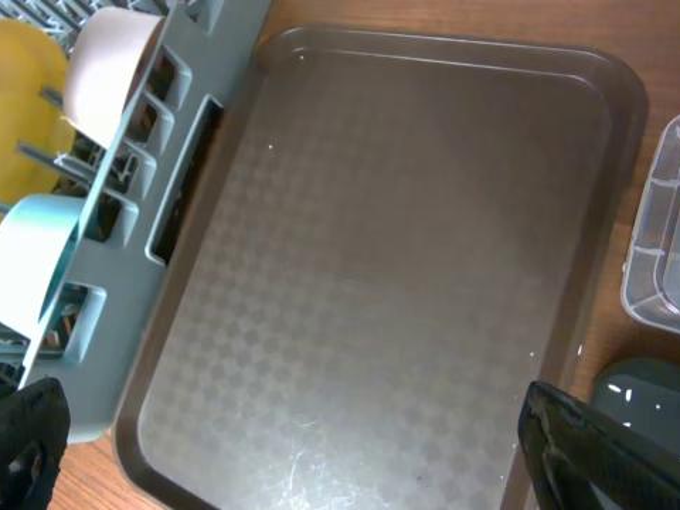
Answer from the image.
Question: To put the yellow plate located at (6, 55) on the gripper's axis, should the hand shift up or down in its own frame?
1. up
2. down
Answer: 1. up

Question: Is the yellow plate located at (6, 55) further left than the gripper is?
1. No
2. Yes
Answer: 2. Yes

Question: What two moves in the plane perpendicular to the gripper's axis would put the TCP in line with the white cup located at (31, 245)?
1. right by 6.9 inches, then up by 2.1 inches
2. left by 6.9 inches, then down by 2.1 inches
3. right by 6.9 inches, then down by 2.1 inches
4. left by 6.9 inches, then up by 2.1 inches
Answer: 2. left by 6.9 inches, then down by 2.1 inches

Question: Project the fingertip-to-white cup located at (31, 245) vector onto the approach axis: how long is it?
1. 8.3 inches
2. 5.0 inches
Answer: 1. 8.3 inches

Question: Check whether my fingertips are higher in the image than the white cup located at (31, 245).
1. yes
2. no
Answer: 2. no

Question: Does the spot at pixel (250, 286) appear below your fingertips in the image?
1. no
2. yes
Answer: 1. no

